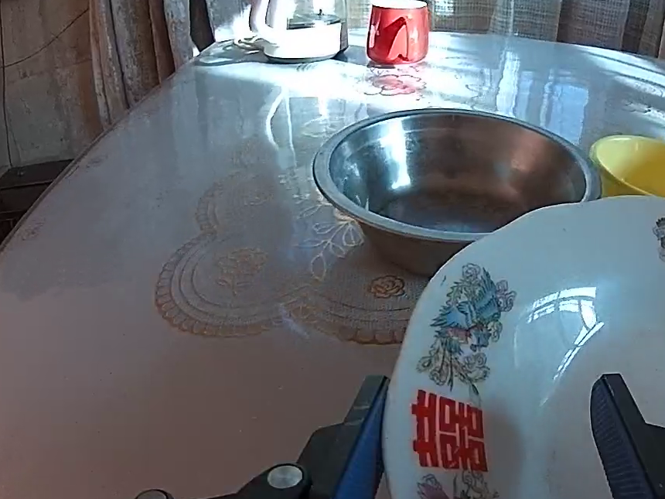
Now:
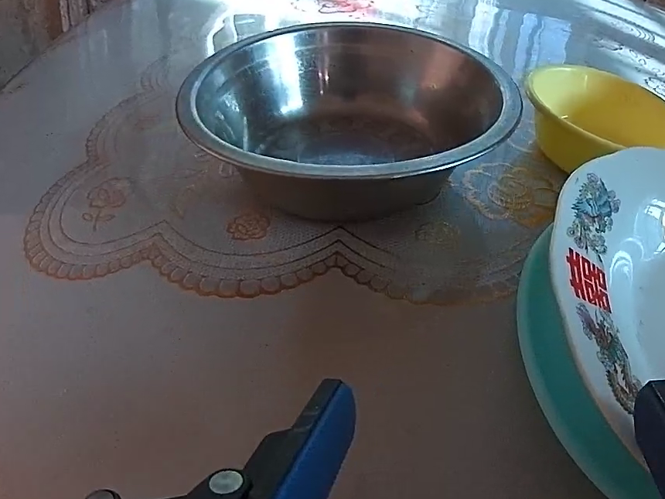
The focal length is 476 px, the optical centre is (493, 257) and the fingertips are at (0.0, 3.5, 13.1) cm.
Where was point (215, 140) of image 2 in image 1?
[360, 210]
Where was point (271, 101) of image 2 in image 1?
[384, 178]
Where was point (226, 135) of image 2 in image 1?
[361, 206]
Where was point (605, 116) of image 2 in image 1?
[655, 176]
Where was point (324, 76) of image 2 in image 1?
[429, 156]
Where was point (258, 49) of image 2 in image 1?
[372, 131]
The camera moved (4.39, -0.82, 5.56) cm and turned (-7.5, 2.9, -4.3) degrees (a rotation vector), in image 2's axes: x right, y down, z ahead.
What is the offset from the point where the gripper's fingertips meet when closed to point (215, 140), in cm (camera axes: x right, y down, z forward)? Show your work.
Same point in image 1: (360, 210)
Lens distortion: too large to triangulate
Depth ~ 16.4 cm
Right of the camera ~ -11.2 cm
Down from the camera ~ -4.7 cm
Offset = (right, down, depth) - fingertips = (-11.2, -4.7, 16.4) - (0.0, 3.5, 13.1) = (-11.2, -8.2, 3.3) cm
Would closing now pinch that exact spot? no
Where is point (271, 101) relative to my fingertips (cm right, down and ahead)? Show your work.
Same point in image 1: (384, 178)
Lens distortion: too large to triangulate
Depth ~ 24.9 cm
Right of the camera ~ -13.1 cm
Down from the camera ~ -9.3 cm
Offset = (right, down, depth) - fingertips = (-13.1, -9.3, 24.9) - (0.0, 3.5, 13.1) = (-13.1, -12.8, 11.8) cm
Would closing now pinch that exact spot? no
